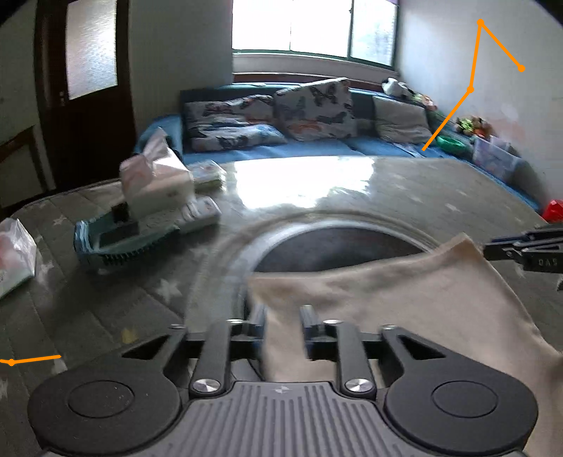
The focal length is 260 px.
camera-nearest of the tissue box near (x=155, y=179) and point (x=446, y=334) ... point (x=446, y=334)
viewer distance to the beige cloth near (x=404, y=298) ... 0.228m
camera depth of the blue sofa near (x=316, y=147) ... 1.580m
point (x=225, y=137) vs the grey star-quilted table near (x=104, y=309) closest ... the grey star-quilted table near (x=104, y=309)
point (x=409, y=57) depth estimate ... 2.201m
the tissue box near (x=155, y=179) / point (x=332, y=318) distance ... 0.252m
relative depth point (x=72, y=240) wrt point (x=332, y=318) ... 0.061m
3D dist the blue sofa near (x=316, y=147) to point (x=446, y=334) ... 1.564m
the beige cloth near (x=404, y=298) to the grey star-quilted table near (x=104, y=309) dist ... 0.282m
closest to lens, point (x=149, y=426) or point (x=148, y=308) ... point (x=149, y=426)
